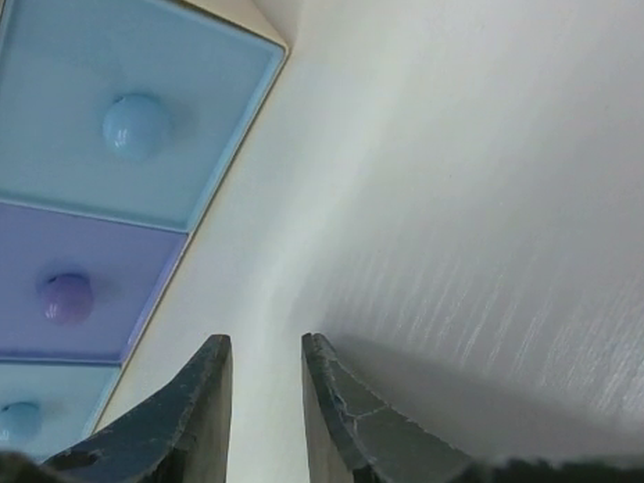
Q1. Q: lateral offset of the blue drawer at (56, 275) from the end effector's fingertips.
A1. Left by 7.4 centimeters

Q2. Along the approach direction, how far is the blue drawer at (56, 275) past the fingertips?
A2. ~5.2 centimeters

